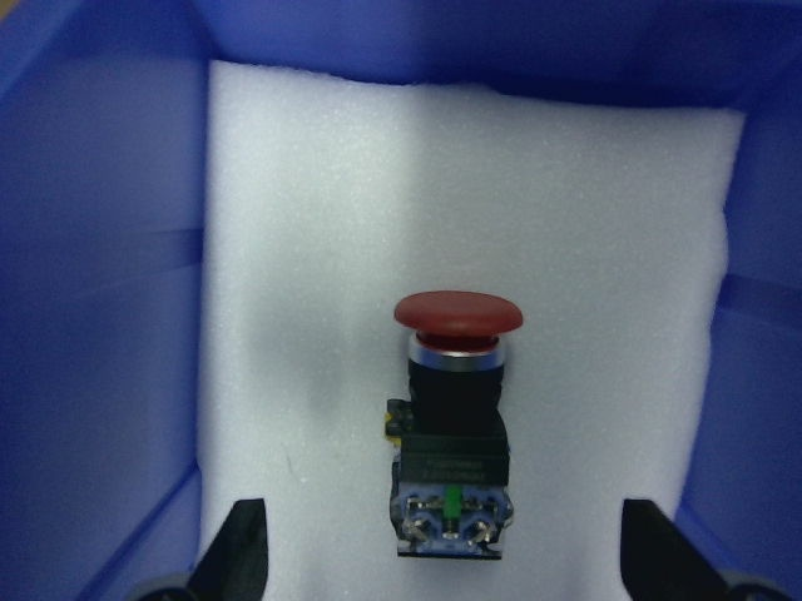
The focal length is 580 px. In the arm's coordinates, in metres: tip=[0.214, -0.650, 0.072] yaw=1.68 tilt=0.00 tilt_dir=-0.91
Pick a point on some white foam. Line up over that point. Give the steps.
White foam: at (360, 197)
Going straight down, the gripper lands at: (446, 490)
Error right in the image ≈ -0.026 m
Error up in the image ≈ 0.088 m
Image right, in the arm's axes = (cos(yaw), sin(yaw)) = (cos(1.68), sin(1.68)) = (-0.109, 0.994)
Image up, in the arm's axes = (-sin(yaw), cos(yaw)) = (-0.994, -0.109)
Move = error right × image right + error up × image up = -0.026 × (-0.109, 0.994) + 0.088 × (-0.994, -0.109) = (-0.085, -0.035) m
New position = tip + move = (0.214, -0.650) + (-0.085, -0.035) = (0.129, -0.685) m
Length of the move = √((-0.085)² + (-0.035)²) = 0.092 m
Already lined up (within 0.02 m)? 0.092 ≥ 0.02, so no
